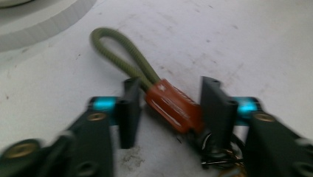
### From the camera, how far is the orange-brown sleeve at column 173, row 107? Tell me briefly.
9.7 centimetres, roughly.

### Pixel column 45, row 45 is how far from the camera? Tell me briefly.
13.2 centimetres or so.

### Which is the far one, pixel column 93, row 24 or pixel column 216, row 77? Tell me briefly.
Pixel column 93, row 24 is farther.

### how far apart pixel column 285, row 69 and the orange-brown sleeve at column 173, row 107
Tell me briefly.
Around 9.8 centimetres, point to point.

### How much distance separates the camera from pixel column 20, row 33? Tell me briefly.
12.3 centimetres, roughly.

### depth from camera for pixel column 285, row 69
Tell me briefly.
The depth is 12.4 centimetres.

